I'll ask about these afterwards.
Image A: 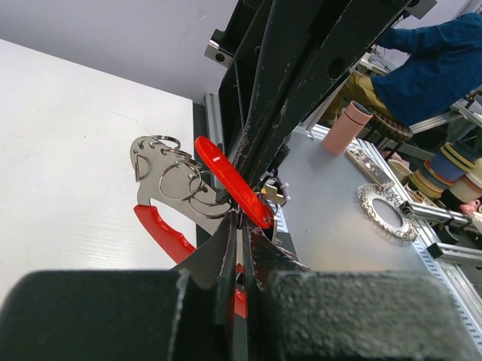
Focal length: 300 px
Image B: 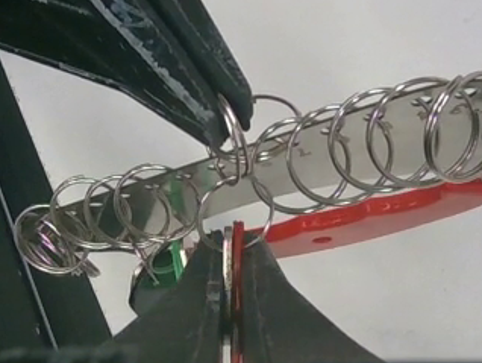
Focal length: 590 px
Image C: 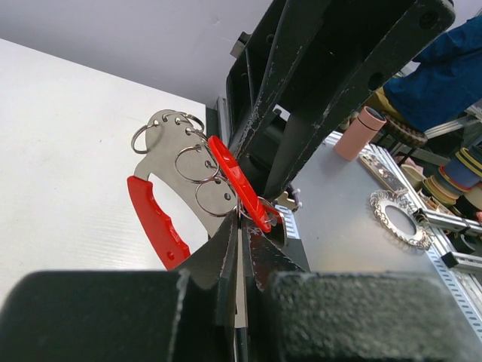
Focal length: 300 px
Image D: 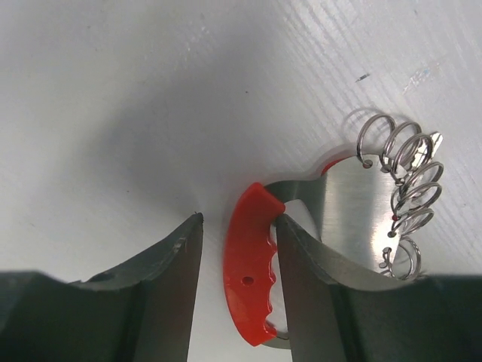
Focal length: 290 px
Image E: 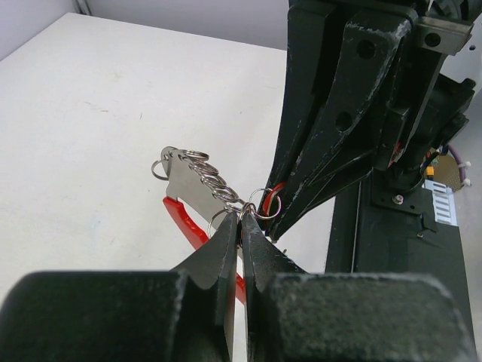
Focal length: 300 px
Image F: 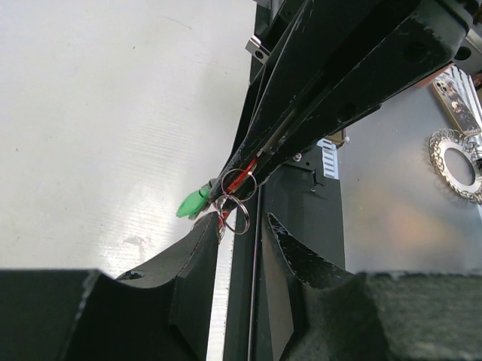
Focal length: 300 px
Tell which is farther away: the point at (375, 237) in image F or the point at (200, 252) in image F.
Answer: the point at (375, 237) in image F
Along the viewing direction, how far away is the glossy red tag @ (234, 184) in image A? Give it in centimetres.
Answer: 13.5 cm
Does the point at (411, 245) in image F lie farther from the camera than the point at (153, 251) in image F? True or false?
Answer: true
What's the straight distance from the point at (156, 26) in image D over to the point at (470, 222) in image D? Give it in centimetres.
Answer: 17.1 cm
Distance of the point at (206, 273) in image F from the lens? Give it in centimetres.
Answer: 9.9 cm
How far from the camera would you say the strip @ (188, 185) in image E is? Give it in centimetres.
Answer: 16.9 cm
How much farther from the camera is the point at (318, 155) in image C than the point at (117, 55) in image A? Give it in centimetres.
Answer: 10.3 cm
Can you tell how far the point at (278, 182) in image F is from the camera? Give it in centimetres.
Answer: 42.3 cm
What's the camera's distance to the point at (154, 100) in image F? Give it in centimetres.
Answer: 40.4 cm
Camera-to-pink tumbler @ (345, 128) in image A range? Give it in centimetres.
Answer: 74.8 cm
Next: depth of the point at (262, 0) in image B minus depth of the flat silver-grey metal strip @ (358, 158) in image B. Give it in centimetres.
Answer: 30.8 cm
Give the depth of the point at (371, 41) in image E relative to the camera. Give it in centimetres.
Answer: 11.9 cm
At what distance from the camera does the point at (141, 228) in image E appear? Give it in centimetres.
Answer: 38.9 cm
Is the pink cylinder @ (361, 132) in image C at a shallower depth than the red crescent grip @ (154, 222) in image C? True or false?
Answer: false
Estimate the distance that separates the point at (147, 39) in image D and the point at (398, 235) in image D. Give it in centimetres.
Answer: 15.0 cm
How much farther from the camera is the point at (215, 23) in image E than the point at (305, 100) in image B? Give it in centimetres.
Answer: 28.8 cm
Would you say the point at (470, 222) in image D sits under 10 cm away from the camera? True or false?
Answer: false
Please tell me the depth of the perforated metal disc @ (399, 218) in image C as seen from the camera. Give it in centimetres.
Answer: 68.3 cm
